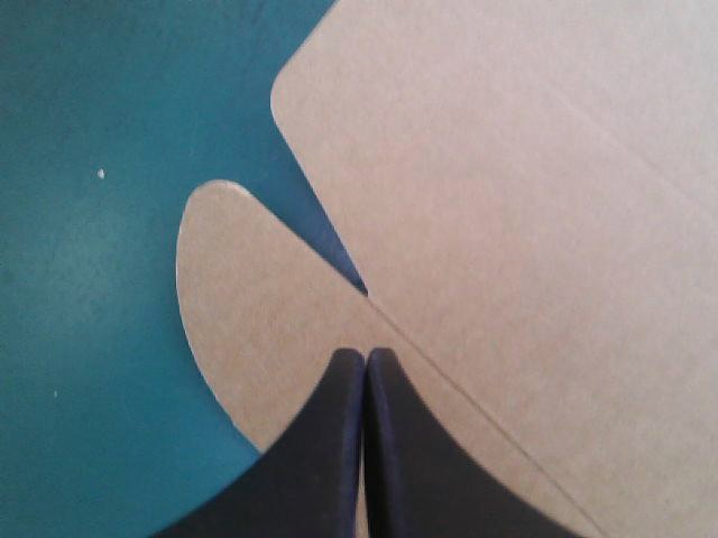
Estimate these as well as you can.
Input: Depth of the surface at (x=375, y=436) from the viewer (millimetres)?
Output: 90 mm
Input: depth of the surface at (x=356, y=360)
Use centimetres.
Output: 11.1 cm
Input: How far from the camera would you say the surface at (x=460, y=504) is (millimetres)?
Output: 66 mm
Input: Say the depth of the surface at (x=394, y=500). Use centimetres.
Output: 6.7 cm
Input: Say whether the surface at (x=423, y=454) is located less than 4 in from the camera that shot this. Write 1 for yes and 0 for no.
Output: 1
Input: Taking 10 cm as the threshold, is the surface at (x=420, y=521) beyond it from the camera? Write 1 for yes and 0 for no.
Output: 0
